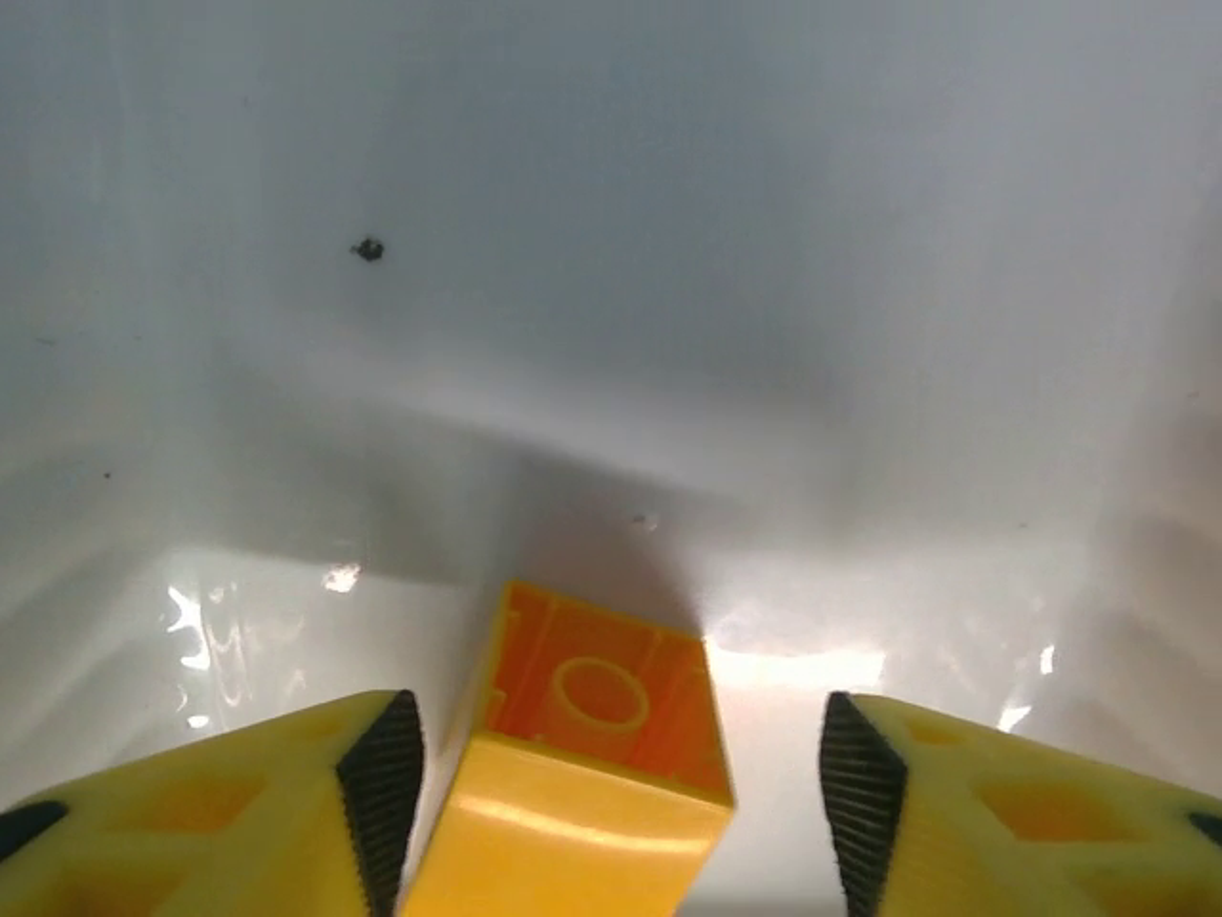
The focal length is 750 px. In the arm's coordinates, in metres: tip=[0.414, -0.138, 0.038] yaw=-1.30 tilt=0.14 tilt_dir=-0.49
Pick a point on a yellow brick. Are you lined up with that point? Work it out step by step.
Yellow brick: pixel (602, 698)
Spot straight below the gripper: (620, 730)
Gap right in the image ≈ -0.002 m
Gap up in the image ≈ 0.003 m
Image right, in the arm's axes = (cos(yaw), sin(yaw)) = (cos(-1.30), sin(-1.30)) = (0.267, -0.964)
Image up, in the arm's axes = (-sin(yaw), cos(yaw)) = (0.964, 0.267)
Move = gap right * image right + gap up * image up = -0.002 * (0.267, -0.964) + 0.003 * (0.964, 0.267) = (0.002, 0.003) m
Goal = tip + move = (0.414, -0.138) + (0.002, 0.003) = (0.416, -0.135) m
Length of the move = sqrt(0.002^2 + 0.003^2) = 0.004 m
Lined up (within 0.02 m)? 0.004 < 0.02, so yes
